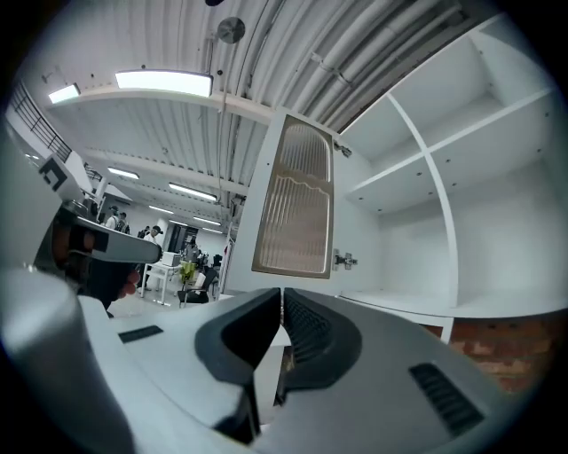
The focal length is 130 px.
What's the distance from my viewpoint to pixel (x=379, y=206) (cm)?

44 cm

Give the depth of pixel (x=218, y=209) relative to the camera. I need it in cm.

383 cm

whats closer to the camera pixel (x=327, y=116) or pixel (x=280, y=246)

Pixel (x=280, y=246)

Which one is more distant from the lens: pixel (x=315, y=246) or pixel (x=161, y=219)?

Pixel (x=161, y=219)

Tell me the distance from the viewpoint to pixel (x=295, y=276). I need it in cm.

31 cm

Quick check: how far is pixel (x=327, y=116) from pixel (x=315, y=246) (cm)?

122 cm

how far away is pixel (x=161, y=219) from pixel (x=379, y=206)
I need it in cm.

564 cm

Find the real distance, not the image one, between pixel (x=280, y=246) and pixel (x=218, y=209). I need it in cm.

408 cm

